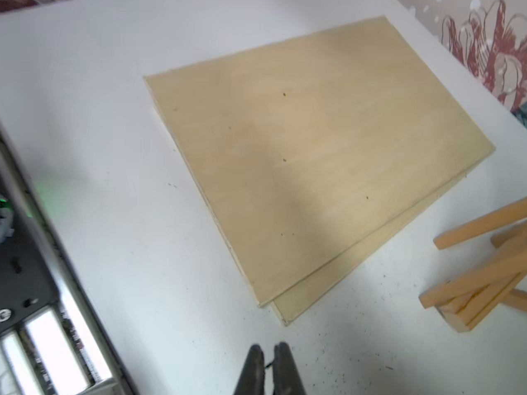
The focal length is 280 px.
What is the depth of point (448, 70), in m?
0.529
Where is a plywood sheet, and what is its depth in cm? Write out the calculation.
Location: (319, 130)
Endpoints: (258, 48), (378, 228)
Apparent span = √((378 - 258)² + (228 - 48)²) = 216 px
Physical span ≈ 29.7 cm
Distance = focal length × physical span / apparent span = 280 × 29.7 / 216 = 38.5 cm
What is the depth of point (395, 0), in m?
0.582
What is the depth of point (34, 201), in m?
0.287
